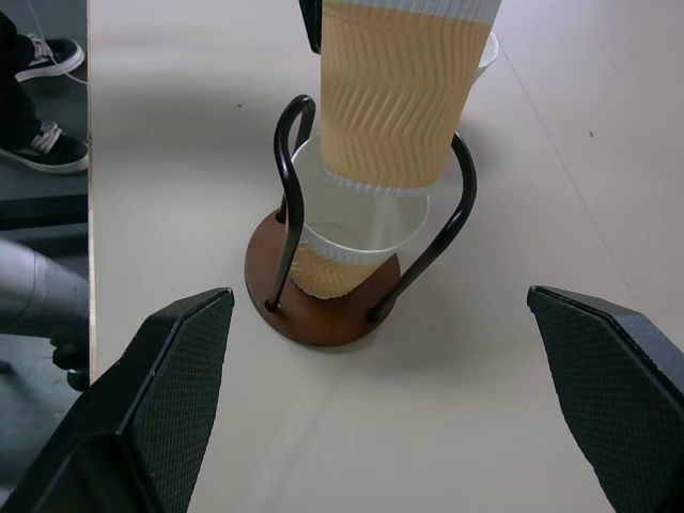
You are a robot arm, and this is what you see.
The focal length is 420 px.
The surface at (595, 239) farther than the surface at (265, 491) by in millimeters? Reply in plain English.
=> It's 135 millimeters farther away.
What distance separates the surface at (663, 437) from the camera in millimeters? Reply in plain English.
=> I'd estimate 62 millimeters.
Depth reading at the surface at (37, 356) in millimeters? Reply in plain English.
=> That's 948 millimeters.
